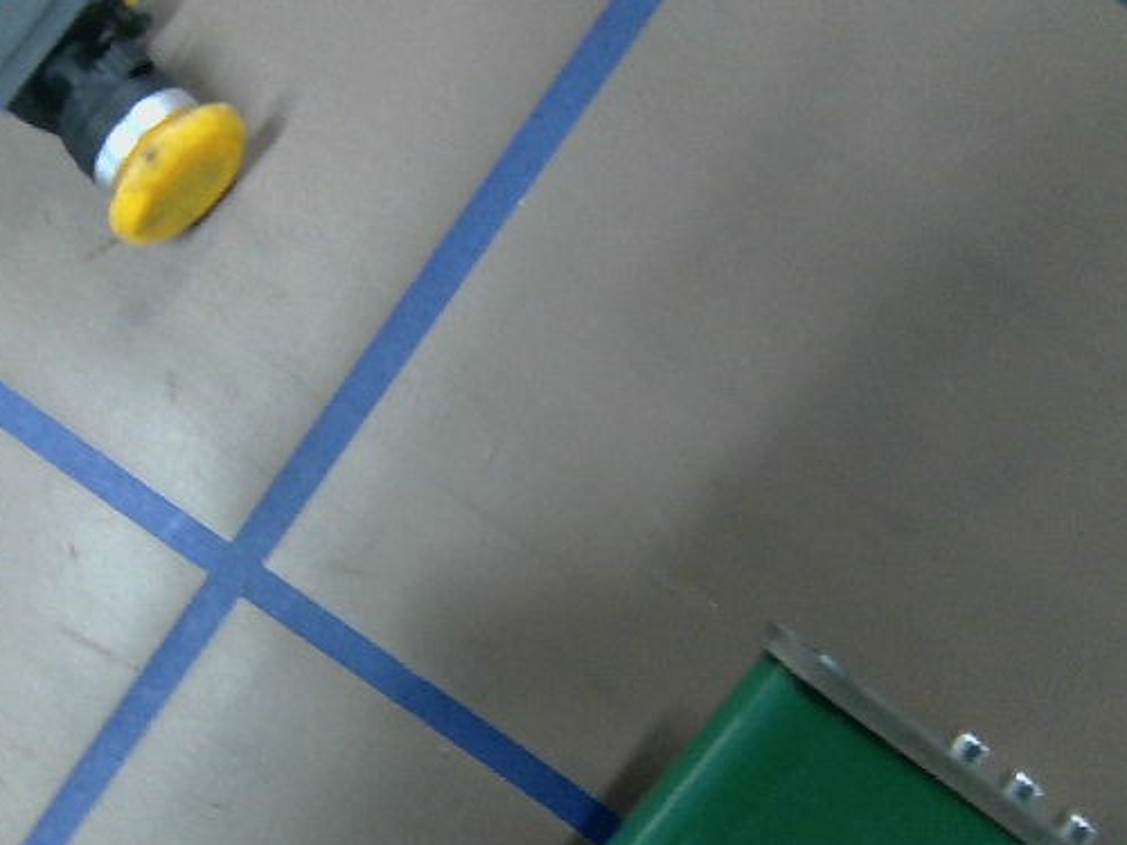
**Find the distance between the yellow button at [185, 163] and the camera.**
22.6 centimeters.

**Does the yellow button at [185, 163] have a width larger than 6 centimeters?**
No.

